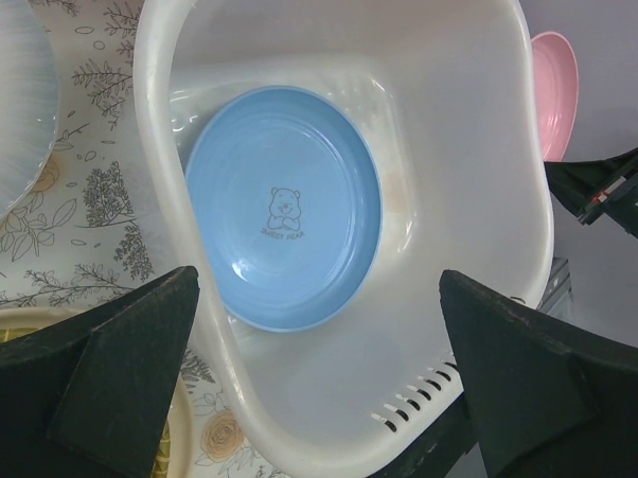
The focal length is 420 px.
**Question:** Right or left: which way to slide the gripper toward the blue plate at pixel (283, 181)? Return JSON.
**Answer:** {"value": "left"}

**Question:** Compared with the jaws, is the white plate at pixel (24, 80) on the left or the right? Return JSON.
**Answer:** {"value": "left"}

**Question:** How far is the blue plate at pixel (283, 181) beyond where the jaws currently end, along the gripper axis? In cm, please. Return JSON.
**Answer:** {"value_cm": 17.5}

